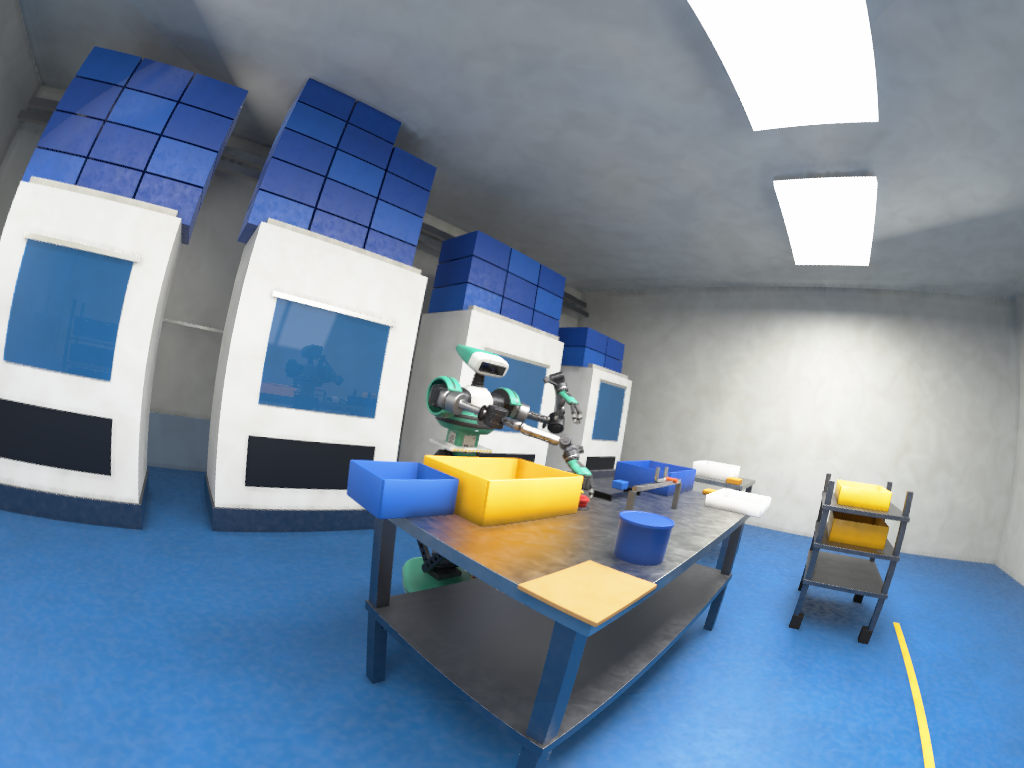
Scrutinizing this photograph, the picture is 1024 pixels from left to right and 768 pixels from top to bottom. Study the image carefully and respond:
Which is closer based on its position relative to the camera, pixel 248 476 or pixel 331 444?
pixel 248 476

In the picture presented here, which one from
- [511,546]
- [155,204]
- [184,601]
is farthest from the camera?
[155,204]

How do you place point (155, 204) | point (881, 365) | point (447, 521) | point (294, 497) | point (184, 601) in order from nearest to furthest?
point (447, 521) < point (184, 601) < point (155, 204) < point (294, 497) < point (881, 365)

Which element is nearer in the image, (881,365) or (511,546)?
(511,546)

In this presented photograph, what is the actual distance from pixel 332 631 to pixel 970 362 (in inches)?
287.80

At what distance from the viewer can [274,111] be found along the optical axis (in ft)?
9.22

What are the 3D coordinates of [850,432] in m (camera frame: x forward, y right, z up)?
(4.174, 4.630, -0.663)

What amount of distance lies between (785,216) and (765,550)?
3.64 metres

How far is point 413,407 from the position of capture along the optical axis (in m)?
4.17

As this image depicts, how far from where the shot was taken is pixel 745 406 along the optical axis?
5345mm

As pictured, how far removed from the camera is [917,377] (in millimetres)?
3524

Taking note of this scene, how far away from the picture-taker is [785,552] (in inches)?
144.41

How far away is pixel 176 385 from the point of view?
10.199ft

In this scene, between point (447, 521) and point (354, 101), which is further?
point (354, 101)

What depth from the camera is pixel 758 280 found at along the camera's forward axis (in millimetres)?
5166

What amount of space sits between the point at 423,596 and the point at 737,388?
18.167ft

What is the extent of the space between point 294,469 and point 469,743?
2.26 metres

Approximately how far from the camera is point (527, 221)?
4993mm

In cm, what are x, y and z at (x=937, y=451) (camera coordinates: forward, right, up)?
(318.3, 562.3, -89.2)

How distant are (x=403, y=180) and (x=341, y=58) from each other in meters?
1.26

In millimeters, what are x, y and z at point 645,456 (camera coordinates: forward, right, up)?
(6378, 2201, -1195)

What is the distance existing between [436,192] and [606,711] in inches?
199.26

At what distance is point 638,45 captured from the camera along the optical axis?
1.87 metres
